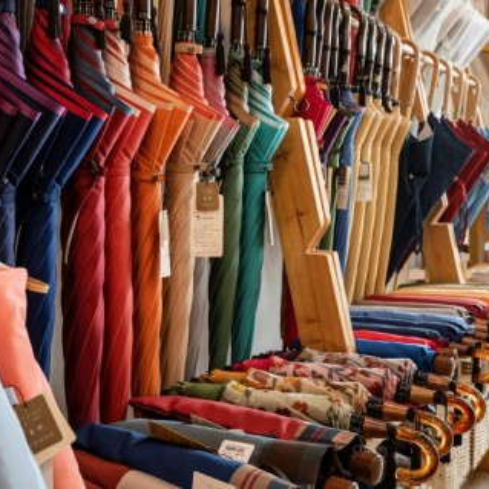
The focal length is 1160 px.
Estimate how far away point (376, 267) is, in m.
2.808
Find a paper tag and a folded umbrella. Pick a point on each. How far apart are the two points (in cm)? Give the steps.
Paper tag: at (164, 244), depth ≈ 190.7 cm
Folded umbrella: at (256, 195), depth ≈ 215.8 cm
Offset across the image ≈ 19.1 cm
Depth offset = 215.8 - 190.7 = 25.1 cm
Total distance = √(offset across the image² + depth offset²) = √(19.1² + 25.1²) = 31.5 cm
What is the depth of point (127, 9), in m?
1.850
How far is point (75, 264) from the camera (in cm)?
178.3
